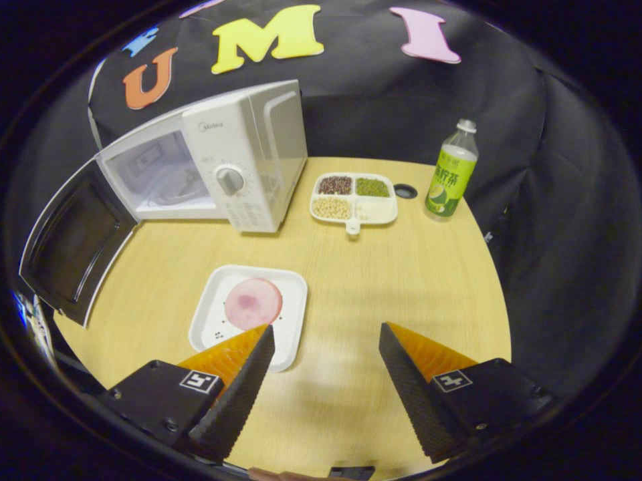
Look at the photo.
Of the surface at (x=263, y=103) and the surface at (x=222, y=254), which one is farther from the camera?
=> My answer is the surface at (x=222, y=254).
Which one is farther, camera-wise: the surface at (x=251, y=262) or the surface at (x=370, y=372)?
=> The surface at (x=251, y=262), by depth.
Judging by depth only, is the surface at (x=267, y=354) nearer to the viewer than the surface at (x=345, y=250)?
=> Yep
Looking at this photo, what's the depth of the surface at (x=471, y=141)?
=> Depth: 217 millimetres.
